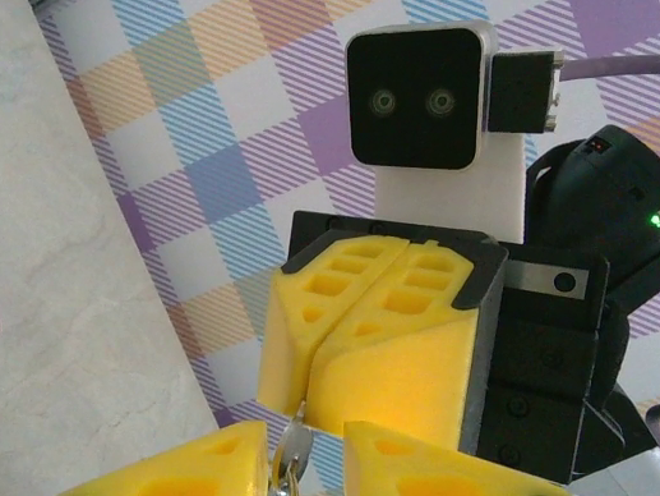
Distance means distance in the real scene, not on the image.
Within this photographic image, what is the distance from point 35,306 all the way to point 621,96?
689 mm

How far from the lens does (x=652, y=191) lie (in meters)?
0.203

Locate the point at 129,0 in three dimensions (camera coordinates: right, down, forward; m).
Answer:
(-0.272, -0.335, 0.666)

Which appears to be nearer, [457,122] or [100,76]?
[457,122]

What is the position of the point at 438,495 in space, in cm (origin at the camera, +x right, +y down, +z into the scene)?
(1.6, 3.6, 7.3)

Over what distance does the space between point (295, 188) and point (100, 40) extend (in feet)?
1.118

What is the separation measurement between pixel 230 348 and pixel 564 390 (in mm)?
633

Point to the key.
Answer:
(296, 439)

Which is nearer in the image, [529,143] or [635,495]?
[635,495]

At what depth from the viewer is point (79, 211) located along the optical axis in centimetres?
55.3

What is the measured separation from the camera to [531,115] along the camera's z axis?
0.489ft

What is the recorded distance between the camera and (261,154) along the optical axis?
685 mm

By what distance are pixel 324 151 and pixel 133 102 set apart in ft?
0.912

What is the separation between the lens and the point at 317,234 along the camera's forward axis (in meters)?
0.173

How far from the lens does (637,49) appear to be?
2.036ft

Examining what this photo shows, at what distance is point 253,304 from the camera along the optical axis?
0.720 metres

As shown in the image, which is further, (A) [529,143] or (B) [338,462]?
(B) [338,462]

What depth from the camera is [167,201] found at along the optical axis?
2.319ft
